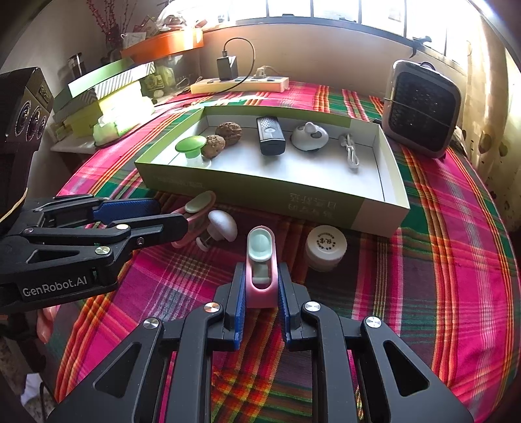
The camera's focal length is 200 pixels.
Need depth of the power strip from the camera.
Seen from the camera, the power strip lies at a depth of 40.1 cm.
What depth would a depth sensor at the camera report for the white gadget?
Measured from the camera, the white gadget is 20.5 cm away.
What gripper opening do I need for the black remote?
A grasp on the black remote requires a jaw opening of about 2.6 cm.
